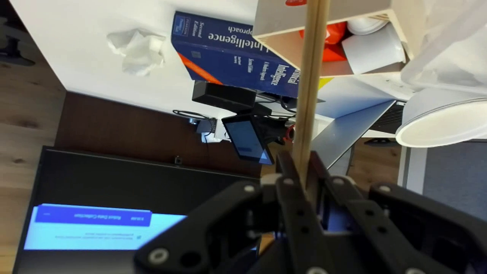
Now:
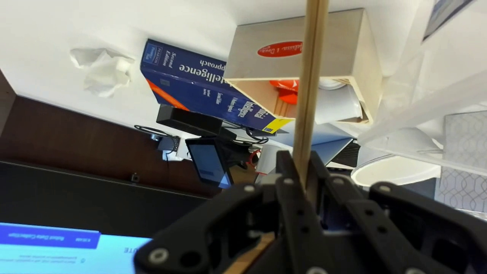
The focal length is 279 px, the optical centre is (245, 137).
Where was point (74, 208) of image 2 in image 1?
[127, 190]
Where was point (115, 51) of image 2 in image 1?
[147, 30]
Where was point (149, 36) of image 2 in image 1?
[176, 8]
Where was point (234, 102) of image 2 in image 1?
[266, 67]
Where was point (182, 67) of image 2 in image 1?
[211, 36]
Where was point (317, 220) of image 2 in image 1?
on the gripper
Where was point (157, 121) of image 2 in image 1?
[193, 99]
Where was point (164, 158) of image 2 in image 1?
[203, 140]
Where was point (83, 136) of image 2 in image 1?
[127, 124]
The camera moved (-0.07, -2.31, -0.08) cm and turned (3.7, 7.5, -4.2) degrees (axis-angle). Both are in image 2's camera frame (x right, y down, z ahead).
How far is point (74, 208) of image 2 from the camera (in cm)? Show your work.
Match in image 1: (127, 190)
Lens distortion: small
Without the rotation = (127, 190) rotated by (-3.7, -7.5, 4.2) degrees = (74, 202)
Disparity in y = 202 - 208 = -6 px, too small to triangulate
Estimated depth ≈ 126.5 cm
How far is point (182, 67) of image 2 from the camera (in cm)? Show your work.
Match in image 1: (211, 36)
Lens distortion: small
Without the rotation = (211, 36) rotated by (-3.7, -7.5, 4.2) degrees = (181, 50)
Disparity in y = 50 - 67 = -17 px
Pixels from centre = 50 - 137 = -87 px
Depth = (focal length · move down - pixels from centre · move ahead) / disparity = (279 · (-2.31) - (-87) · (-0.08)) / (-17) = (-644.49 - 6.96) / (-17) = -651.45 / (-17) = 38.3 cm
